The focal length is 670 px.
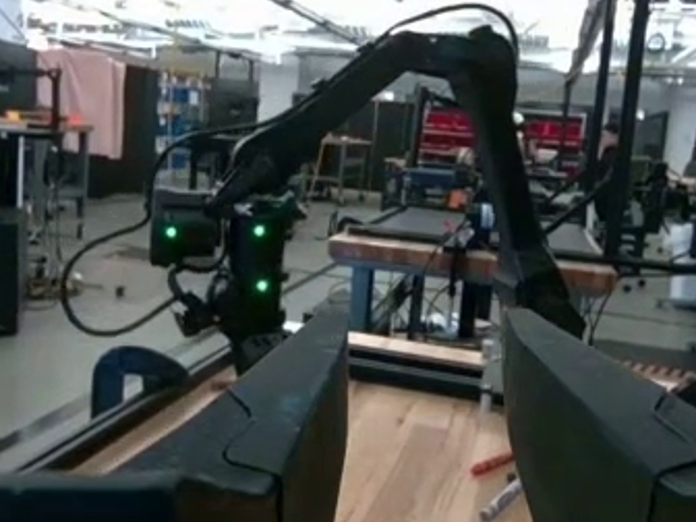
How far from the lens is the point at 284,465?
0.06 m

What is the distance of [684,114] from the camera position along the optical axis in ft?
16.42

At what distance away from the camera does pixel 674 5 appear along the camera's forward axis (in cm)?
486.4

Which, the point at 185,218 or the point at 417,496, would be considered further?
the point at 185,218

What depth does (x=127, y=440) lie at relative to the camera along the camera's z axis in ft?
2.06

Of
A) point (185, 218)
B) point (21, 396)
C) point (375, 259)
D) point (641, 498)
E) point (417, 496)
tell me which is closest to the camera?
point (641, 498)

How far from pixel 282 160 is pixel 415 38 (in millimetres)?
180

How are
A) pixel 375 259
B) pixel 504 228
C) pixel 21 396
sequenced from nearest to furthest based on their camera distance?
pixel 504 228, pixel 375 259, pixel 21 396

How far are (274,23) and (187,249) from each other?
512.7 centimetres

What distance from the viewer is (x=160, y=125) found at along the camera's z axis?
5588 millimetres

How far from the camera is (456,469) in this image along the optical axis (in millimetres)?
619

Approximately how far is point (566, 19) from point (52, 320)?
4125 mm

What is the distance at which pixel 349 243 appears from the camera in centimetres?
189.0

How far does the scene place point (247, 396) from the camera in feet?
0.24

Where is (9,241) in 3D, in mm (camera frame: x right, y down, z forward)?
(-1712, -103, 3444)

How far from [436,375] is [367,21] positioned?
5026 millimetres

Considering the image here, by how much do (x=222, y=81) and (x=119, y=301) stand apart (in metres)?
2.15

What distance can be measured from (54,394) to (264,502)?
3079 millimetres

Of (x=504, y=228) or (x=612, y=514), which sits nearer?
(x=612, y=514)

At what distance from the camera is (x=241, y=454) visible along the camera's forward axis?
6.2 centimetres

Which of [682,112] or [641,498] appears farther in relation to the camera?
[682,112]

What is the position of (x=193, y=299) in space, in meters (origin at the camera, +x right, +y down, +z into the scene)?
(-0.151, 0.037, 0.669)

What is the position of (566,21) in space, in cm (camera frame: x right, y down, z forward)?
(166.9, -182.6, 497.1)
